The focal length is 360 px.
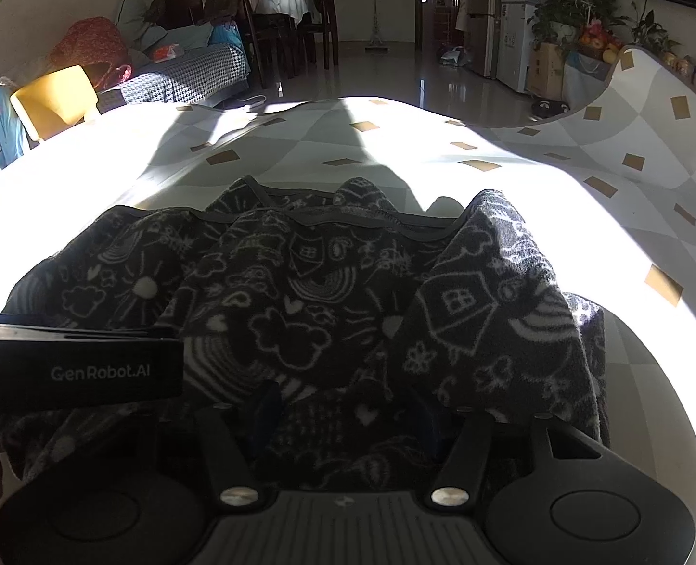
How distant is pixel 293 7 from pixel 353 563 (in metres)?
2.585

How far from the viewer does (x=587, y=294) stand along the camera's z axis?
21.6cm

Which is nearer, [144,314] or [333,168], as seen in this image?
[144,314]

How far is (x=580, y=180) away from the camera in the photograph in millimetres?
348

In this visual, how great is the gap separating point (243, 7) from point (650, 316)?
2.210 metres

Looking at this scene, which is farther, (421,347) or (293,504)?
(421,347)

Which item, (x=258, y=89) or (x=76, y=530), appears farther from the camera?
(x=258, y=89)

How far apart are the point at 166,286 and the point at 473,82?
8.705 ft

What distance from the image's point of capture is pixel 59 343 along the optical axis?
0.287 feet

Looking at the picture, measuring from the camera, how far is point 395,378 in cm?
14.3

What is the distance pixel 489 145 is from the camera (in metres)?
0.538

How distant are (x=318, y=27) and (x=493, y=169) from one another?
2.597 metres

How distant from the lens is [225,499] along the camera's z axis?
0.052m

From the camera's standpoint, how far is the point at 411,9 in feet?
10.612

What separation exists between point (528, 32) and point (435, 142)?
1805 mm

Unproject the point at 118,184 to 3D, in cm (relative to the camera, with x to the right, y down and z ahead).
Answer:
(-36.5, -16.4, 47.5)

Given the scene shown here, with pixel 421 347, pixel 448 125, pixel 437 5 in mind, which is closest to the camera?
pixel 421 347

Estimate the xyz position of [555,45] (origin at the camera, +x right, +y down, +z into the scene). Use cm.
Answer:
(105.6, -123.4, 130.7)

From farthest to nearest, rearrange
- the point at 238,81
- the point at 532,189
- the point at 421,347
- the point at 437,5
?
the point at 437,5 > the point at 238,81 > the point at 532,189 > the point at 421,347

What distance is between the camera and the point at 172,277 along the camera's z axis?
203 millimetres

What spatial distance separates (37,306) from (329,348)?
0.638 feet

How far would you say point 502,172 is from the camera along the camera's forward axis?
35.5 cm

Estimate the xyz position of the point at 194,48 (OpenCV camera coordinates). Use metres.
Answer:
(-0.781, -1.232, 1.446)
